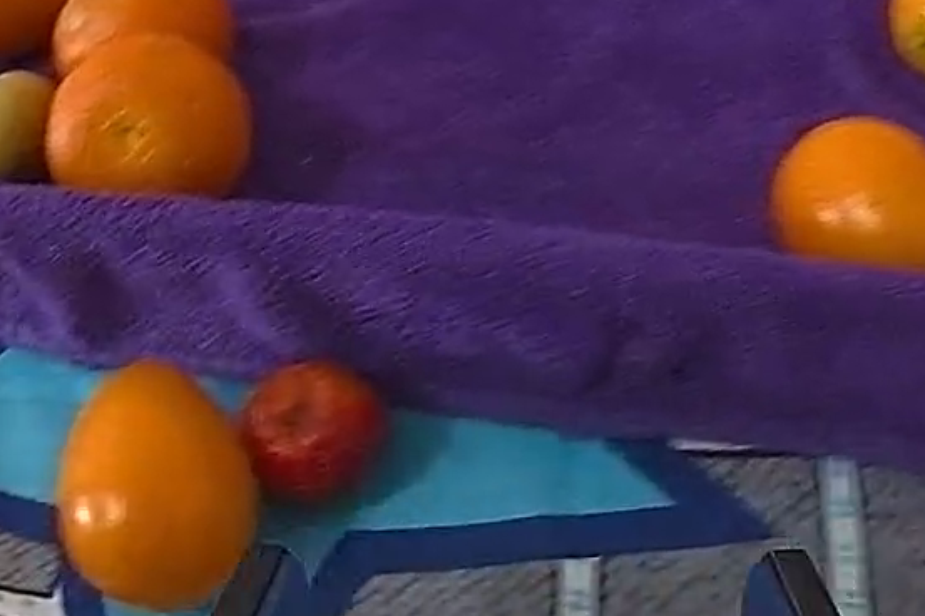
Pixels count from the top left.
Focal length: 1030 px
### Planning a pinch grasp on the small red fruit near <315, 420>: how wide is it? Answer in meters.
0.023 m

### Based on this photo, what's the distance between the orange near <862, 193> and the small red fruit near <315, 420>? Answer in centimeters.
9.5 cm

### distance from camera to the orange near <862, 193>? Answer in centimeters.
16.2 cm

